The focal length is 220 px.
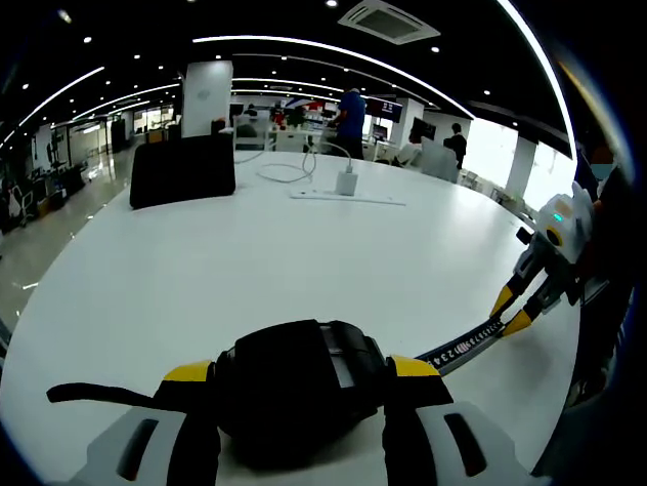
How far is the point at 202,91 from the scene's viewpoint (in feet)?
11.49

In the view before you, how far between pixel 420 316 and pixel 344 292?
0.286 feet

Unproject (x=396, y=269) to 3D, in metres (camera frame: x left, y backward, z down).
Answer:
(-0.096, -0.272, 0.033)

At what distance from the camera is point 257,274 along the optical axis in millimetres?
221

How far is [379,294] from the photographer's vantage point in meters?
0.23

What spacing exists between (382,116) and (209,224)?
13.797 ft

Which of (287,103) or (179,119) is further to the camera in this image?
(287,103)

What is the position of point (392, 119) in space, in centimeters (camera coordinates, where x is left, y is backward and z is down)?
(-134.2, -352.2, -235.9)

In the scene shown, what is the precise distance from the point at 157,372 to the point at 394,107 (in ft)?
14.84

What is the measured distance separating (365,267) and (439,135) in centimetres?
693.0

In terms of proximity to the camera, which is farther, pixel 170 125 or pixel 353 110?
pixel 170 125

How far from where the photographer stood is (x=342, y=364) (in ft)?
0.22

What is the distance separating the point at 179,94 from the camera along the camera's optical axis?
3615 mm

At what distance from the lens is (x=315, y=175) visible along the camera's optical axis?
0.60 meters

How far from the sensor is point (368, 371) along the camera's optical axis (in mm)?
70

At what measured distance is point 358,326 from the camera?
0.18 m

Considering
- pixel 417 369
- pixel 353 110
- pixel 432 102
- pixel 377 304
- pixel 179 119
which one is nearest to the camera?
pixel 417 369

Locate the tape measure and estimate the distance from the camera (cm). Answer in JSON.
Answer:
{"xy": [301, 390], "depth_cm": 5.6}
